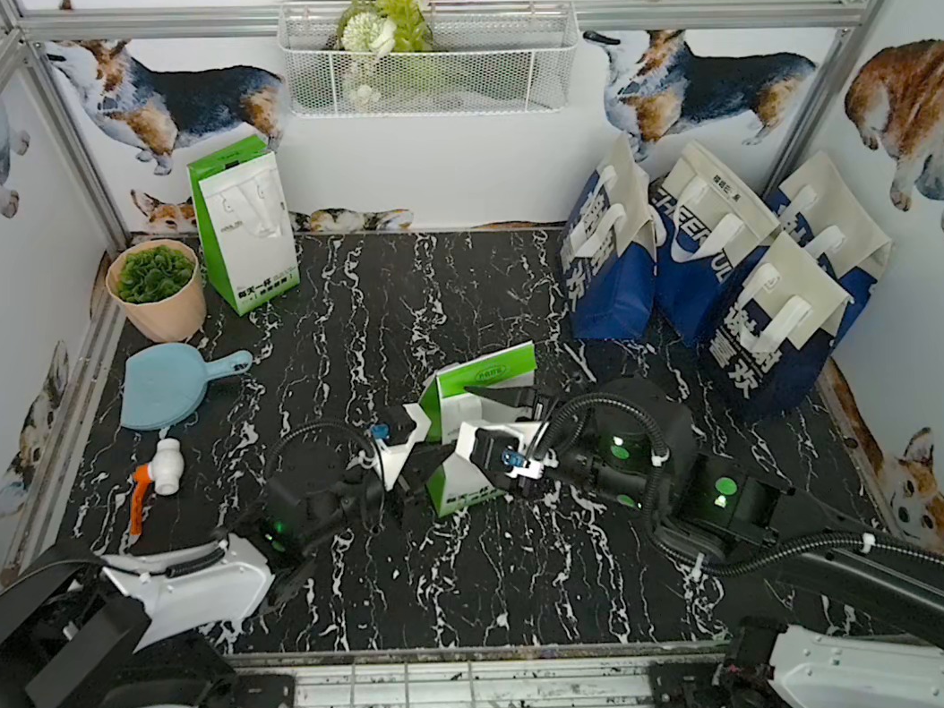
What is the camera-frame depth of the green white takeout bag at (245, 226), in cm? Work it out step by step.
Edges: (201, 236), (289, 217)
True span ≈ 13.4 cm
Apparent span = √((289 - 201)² + (236 - 217)²) = 90 px
Focal length ≈ 670 px
Depth = focal length · true span / apparent span = 670 · 13.4 / 90 = 99.8 cm
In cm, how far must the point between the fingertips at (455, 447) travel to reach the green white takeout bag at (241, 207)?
46.5
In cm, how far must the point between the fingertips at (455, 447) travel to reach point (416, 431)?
11.9
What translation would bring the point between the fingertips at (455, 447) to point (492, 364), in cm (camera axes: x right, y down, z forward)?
3.7, -10.2, -4.8
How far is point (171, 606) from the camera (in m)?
0.503
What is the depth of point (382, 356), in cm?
106.6
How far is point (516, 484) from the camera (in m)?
0.620
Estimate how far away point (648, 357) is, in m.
1.062
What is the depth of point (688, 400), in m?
1.013
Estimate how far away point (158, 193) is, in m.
1.185
